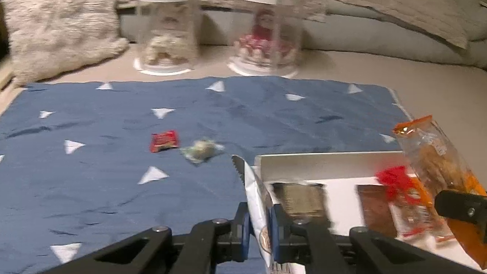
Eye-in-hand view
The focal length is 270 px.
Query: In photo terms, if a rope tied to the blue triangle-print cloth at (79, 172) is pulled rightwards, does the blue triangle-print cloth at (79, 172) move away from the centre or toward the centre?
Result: toward the centre
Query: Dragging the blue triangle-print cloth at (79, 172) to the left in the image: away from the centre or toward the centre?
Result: away from the centre
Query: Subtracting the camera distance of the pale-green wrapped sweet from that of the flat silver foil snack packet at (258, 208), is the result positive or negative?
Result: negative
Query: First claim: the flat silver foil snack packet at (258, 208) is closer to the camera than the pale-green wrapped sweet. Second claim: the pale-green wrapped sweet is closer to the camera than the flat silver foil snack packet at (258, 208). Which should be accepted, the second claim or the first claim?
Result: the first claim
